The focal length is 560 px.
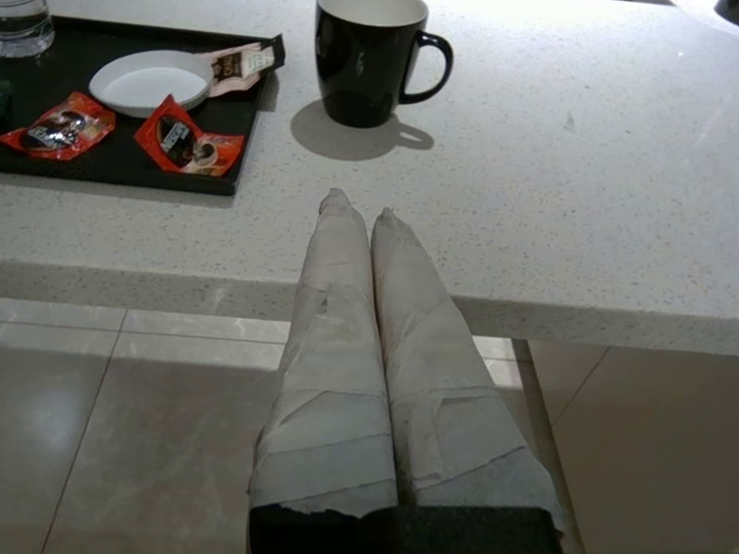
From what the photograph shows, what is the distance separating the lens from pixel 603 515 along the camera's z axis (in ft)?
3.20

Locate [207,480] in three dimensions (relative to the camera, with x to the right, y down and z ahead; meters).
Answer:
(-0.320, 0.401, 1.089)

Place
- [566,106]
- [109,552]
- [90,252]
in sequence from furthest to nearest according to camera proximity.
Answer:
[109,552] > [566,106] > [90,252]

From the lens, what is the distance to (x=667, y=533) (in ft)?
2.69

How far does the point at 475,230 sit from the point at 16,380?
113.2cm

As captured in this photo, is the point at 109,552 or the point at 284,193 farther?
the point at 109,552

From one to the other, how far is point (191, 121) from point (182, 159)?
3.8 centimetres

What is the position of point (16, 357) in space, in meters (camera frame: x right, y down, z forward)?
(-0.779, 0.179, 1.175)

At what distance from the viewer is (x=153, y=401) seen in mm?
1169

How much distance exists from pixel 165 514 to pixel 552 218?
93.1 centimetres

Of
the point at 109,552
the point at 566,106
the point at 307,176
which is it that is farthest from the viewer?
the point at 109,552

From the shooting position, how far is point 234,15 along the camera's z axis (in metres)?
0.61

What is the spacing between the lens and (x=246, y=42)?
0.56 meters

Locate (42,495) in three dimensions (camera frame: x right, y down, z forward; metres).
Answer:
(-0.618, 0.415, 1.012)

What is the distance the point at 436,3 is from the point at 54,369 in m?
1.05

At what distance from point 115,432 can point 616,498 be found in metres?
0.93

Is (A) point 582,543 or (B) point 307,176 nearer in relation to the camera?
(B) point 307,176

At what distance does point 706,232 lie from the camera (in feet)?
1.50

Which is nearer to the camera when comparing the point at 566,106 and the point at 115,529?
the point at 566,106

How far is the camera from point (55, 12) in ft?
1.84

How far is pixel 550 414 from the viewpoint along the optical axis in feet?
3.91

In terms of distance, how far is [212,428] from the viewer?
1158 mm

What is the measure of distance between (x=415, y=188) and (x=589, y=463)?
0.80m
